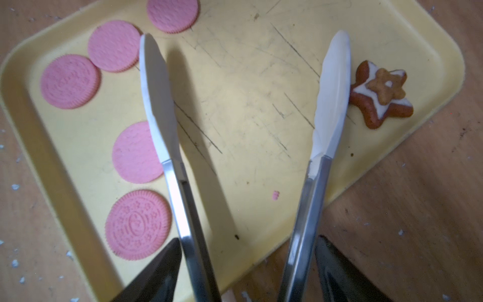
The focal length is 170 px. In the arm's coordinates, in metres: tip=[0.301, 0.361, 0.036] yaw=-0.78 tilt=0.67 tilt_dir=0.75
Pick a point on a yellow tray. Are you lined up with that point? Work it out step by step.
Yellow tray: pixel (261, 78)
Where the gripper would land, going straight down: (244, 234)
Gap right in the picture ≈ 0.013 m
Gap up in the picture ≈ 0.111 m
Picture right, in the arm's axes = (cos(yaw), sin(yaw)) = (cos(-0.78), sin(-0.78)) = (0.711, -0.703)
Picture up, in the arm's axes = (-sin(yaw), cos(yaw)) = (0.703, 0.711)
Move = gap right × picture right + gap up × picture up = 0.013 × (0.711, -0.703) + 0.111 × (0.703, 0.711) = (0.087, 0.070) m
New position = tip + move = (0.301, 0.361) + (0.087, 0.070) = (0.388, 0.431) m
Distance to move = √(0.087² + 0.070²) = 0.112 m
Lined up (within 0.02 m)? 0.112 ≥ 0.02, so no
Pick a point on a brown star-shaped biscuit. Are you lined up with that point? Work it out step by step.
Brown star-shaped biscuit: pixel (381, 93)
Where the gripper would land, going straight down: (244, 234)
Gap right in the picture ≈ 0.097 m
Gap up in the picture ≈ 0.091 m
Picture right, in the arm's axes = (cos(yaw), sin(yaw)) = (cos(-0.78), sin(-0.78)) = (0.711, -0.703)
Picture up, in the arm's axes = (-sin(yaw), cos(yaw)) = (0.703, 0.711)
Move = gap right × picture right + gap up × picture up = 0.097 × (0.711, -0.703) + 0.091 × (0.703, 0.711) = (0.133, -0.003) m
New position = tip + move = (0.301, 0.361) + (0.133, -0.003) = (0.434, 0.358) m
Distance to move = √(0.133² + (-0.003)²) = 0.133 m
Lined up (within 0.02 m)? 0.133 ≥ 0.02, so no
